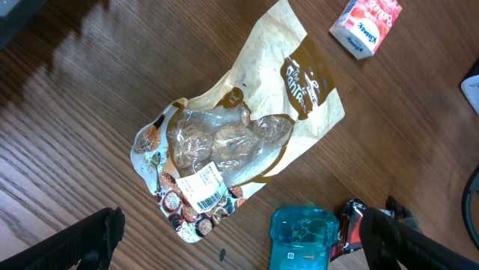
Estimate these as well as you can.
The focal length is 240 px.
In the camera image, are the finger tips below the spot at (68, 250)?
No.
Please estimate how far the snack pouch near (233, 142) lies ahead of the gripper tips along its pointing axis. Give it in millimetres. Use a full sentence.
The approach depth from the fingertips to the snack pouch near (233, 142) is about 124 millimetres.
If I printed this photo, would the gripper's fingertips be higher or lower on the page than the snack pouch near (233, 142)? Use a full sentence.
In the photo, the gripper's fingertips appear lower than the snack pouch near (233, 142).
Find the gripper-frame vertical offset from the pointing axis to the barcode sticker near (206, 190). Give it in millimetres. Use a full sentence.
For the arm to point straight at the barcode sticker near (206, 190), its up/down shift in the end effector's frame is 73 millimetres down.
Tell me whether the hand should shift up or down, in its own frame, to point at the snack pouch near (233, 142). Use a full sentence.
In the gripper frame, pointing straight at the snack pouch near (233, 142) requires the gripper to move down.
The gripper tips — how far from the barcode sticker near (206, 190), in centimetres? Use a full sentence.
The distance separating the barcode sticker near (206, 190) from the fingertips is 13.5 centimetres.
